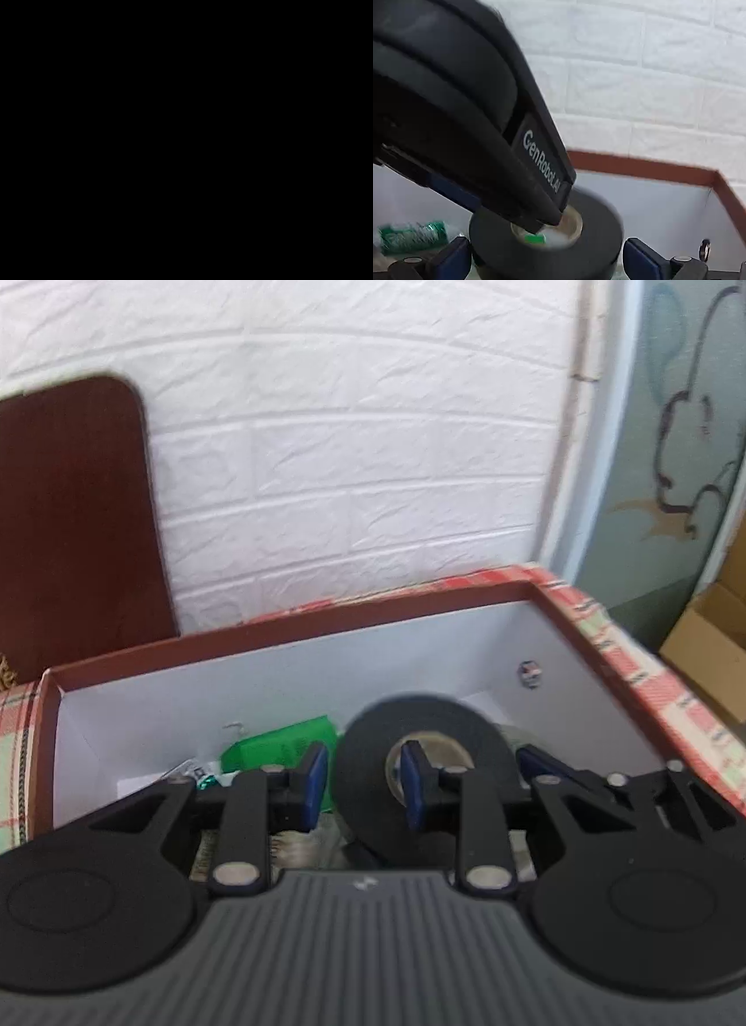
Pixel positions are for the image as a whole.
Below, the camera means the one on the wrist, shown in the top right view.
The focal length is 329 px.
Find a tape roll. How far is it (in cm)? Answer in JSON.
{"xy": [546, 252], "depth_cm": 13.7}
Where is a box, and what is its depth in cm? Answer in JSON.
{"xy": [735, 204], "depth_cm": 20.2}
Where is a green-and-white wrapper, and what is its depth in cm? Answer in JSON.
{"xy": [411, 234], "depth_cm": 22.8}
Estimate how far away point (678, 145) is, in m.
0.444
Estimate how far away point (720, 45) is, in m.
0.395
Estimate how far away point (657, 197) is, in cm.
24.7
